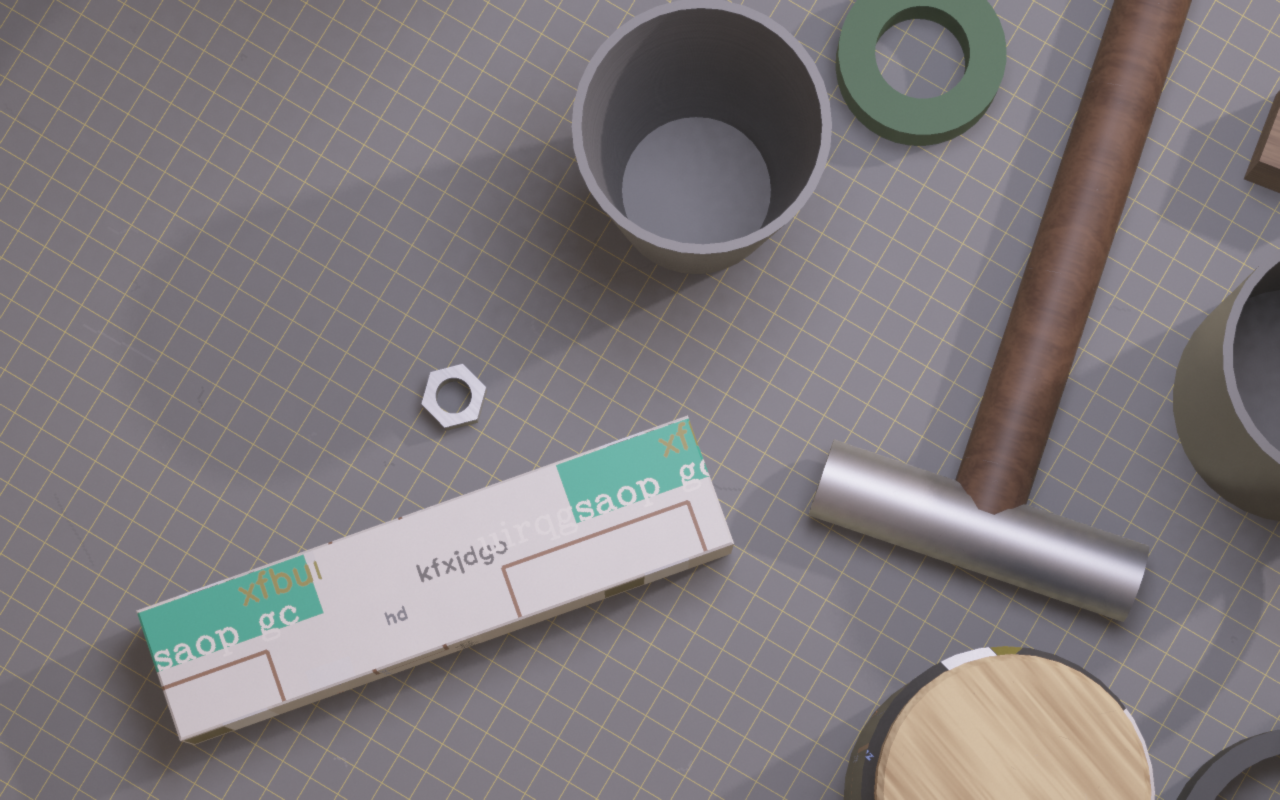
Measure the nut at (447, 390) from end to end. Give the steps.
Actual span ≈ 2.3 cm
Edges: (430, 373), (478, 421)
Span in the image = sqrt((478 - 430)^2 + (421 - 373)^2) = 68 px
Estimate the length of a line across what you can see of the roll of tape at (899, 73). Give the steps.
Actual span ≈ 5.6 cm
Edges: (836, 73), (1003, 73)
Span in the image = 1003 - 836 = 167 px
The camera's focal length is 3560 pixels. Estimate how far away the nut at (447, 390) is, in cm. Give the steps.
Depth = focal length * actual span / span in the image = 3560 * 2.3 / 68 = 120.4 cm
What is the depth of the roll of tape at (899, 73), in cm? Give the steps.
Depth = focal length * actual span / span in the image = 3560 * 5.6 / 167 = 119.4 cm
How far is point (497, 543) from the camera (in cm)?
115.8
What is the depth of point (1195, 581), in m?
1.195
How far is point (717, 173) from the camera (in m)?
1.209
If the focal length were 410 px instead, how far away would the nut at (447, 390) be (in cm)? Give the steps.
Depth = focal length * actual span / span in the image = 410 * 2.3 / 68 = 13.9 cm
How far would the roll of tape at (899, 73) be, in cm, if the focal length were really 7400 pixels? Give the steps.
Depth = focal length * actual span / span in the image = 7400 * 5.6 / 167 = 248.1 cm
